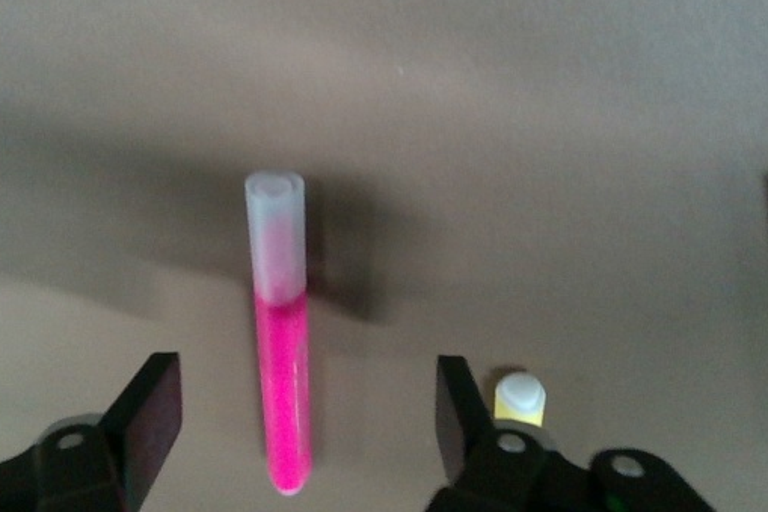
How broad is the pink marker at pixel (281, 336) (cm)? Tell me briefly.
To grasp the pink marker at pixel (281, 336), the gripper must open about 1.6 cm.
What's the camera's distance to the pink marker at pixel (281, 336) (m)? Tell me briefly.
Looking through the camera, the pink marker at pixel (281, 336) is about 0.174 m away.
